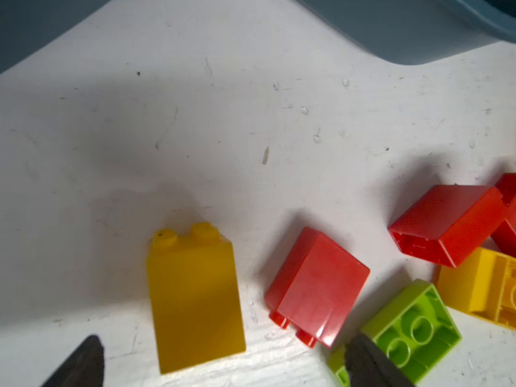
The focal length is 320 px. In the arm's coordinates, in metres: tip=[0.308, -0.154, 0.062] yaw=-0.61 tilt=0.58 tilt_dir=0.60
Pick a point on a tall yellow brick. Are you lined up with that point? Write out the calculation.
Tall yellow brick: pixel (193, 302)
Where the gripper would land: (206, 318)
Error right in the image: about -0.005 m
Error up in the image: about 0.006 m
Image right, in the arm's axes = (cos(yaw), sin(yaw)) = (cos(-0.61), sin(-0.61)) = (0.820, -0.573)
Image up, in the arm's axes = (-sin(yaw), cos(yaw)) = (0.573, 0.820)
Move = error right * image right + error up * image up = -0.005 * (0.820, -0.573) + 0.006 * (0.573, 0.820) = (-0.001, 0.008) m
New position = tip + move = (0.308, -0.154) + (-0.001, 0.008) = (0.307, -0.146) m
Length of the move = sqrt((-0.001)^2 + 0.008^2) = 0.008 m
Lined up (within 0.02 m)? 0.008 < 0.02, so yes
